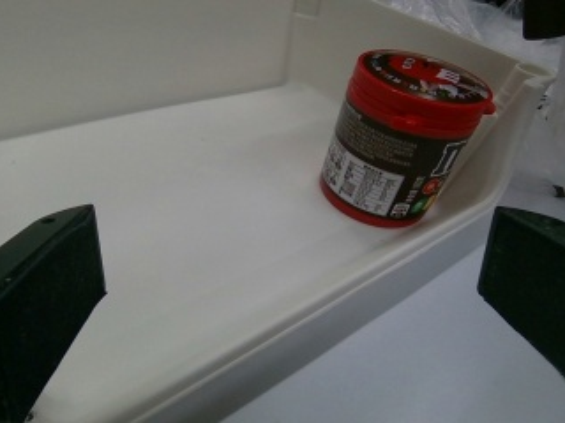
Q1. From the camera's point of view, how much farther is point column 71, row 178 than point column 108, row 247?
A. 2.7 centimeters B. 1.3 centimeters C. 0.3 centimeters D. 0.6 centimeters
A1. A.

Q2. Work out how far point column 108, row 133 is from the camera's viewpoint.
A. 23.6 centimeters B. 12.4 centimeters
A2. A.

Q3. What depth does the camera see point column 380, row 171 at?
A. 19.6 centimeters B. 33.4 centimeters C. 56.8 centimeters
A3. A.

Q4. Estimate how far point column 380, row 171 lies from point column 108, row 133 in the physical scene.
A. 29.5 centimeters B. 16.7 centimeters
A4. B.

Q5. What's the depth to point column 544, row 249?
A. 3.9 centimeters B. 8.0 centimeters
A5. B.

Q6. What is the Euclidean distance between point column 71, row 178 and point column 108, row 247?
A. 3.0 centimeters B. 5.6 centimeters
A6. B.

Q7. What's the camera depth reading for point column 83, row 140?
A. 14.9 centimeters B. 22.6 centimeters C. 9.8 centimeters D. 6.5 centimeters
A7. B.

